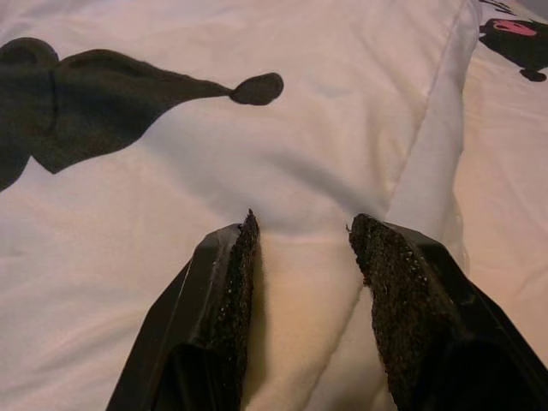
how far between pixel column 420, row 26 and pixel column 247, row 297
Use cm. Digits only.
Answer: 18.0
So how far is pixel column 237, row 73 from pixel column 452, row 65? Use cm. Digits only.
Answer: 11.9
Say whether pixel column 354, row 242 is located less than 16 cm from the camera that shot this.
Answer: yes
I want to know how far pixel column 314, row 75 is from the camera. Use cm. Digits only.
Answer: 14.8
